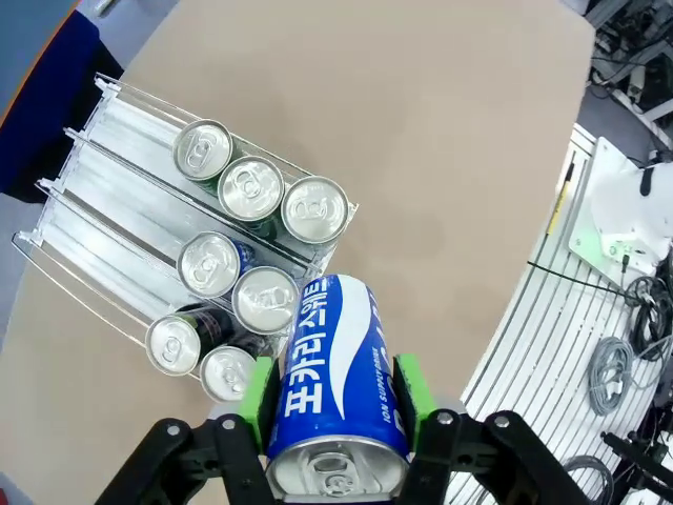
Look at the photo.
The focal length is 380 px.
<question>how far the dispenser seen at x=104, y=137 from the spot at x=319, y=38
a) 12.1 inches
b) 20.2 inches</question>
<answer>a</answer>
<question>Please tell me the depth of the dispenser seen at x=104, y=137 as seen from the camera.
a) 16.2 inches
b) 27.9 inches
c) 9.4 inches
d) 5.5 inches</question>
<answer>a</answer>
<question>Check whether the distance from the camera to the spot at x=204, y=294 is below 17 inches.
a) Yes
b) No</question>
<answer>a</answer>
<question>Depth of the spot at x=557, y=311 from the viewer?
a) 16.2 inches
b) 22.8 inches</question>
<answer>b</answer>
